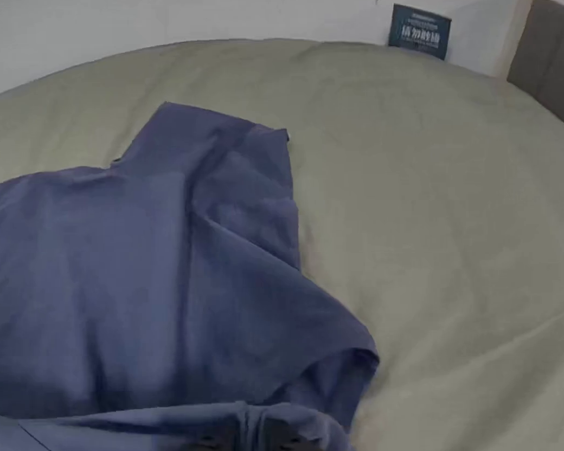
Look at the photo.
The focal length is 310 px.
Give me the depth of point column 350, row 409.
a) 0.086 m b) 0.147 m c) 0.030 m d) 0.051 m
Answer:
b)
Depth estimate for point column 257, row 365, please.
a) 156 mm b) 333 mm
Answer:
a)
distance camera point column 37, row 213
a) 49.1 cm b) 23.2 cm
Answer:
b)
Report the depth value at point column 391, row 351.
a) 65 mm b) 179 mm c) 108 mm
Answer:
b)
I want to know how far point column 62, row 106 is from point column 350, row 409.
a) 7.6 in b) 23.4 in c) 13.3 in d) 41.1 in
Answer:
b)
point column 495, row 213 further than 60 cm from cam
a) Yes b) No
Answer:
b)
